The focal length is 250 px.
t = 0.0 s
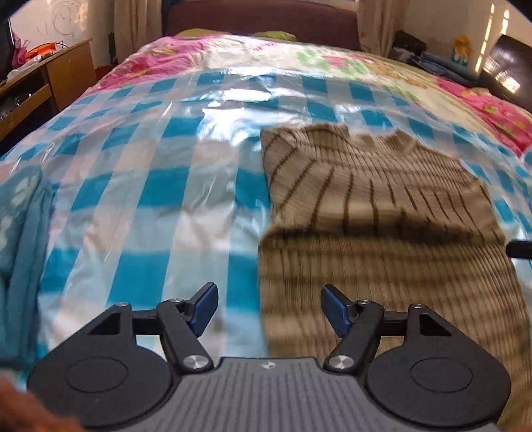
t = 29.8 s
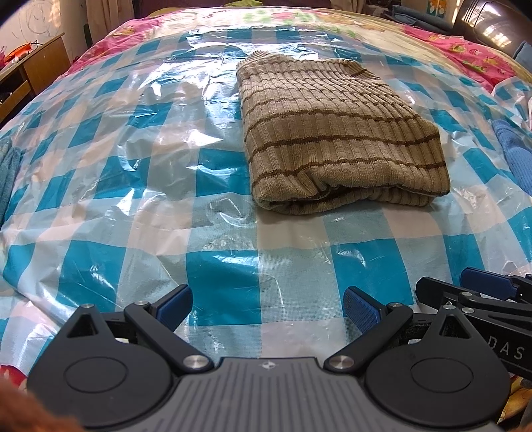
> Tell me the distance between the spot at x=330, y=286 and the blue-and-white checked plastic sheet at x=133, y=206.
18.1 centimetres.
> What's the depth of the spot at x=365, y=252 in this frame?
18.0 centimetres.
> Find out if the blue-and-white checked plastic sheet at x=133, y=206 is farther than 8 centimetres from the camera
Yep.
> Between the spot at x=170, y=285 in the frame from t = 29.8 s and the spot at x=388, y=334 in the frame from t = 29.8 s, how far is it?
15.2 centimetres.
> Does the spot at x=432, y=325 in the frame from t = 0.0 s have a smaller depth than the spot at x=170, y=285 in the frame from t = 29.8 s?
Yep.
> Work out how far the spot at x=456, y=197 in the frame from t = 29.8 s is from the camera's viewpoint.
21.3 centimetres.
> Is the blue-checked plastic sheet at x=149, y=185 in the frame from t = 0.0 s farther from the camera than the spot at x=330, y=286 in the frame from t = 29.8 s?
Yep.
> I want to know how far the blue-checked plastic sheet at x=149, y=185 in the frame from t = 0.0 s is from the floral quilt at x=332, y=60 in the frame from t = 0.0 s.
79.4 centimetres.
